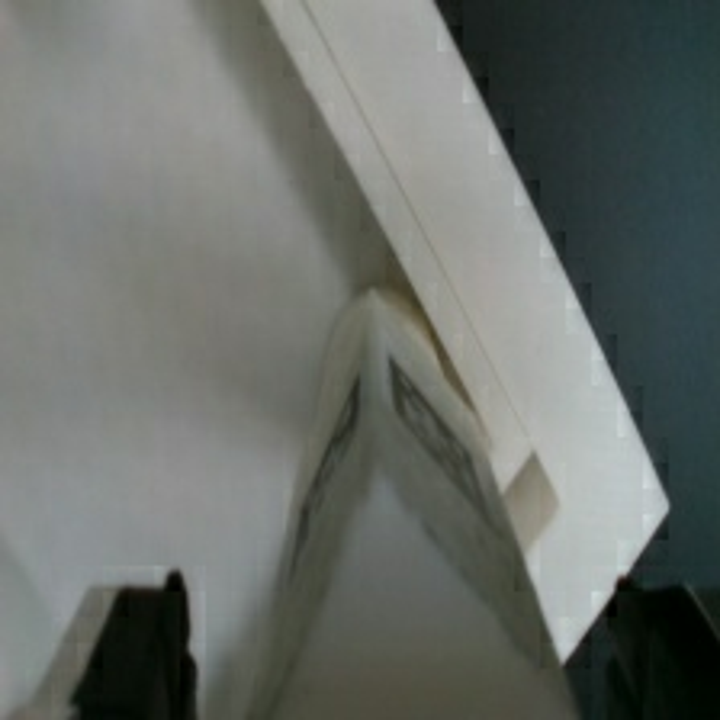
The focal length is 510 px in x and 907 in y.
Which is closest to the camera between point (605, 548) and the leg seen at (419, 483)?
The leg seen at (419, 483).
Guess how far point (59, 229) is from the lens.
Approximately 14.1 centimeters.
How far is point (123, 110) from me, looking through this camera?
Approximately 13.7 centimeters.
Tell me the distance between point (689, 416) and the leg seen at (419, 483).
Approximately 12.1 centimeters.
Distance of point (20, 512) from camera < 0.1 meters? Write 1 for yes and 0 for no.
0
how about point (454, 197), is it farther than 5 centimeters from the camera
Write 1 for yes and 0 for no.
1
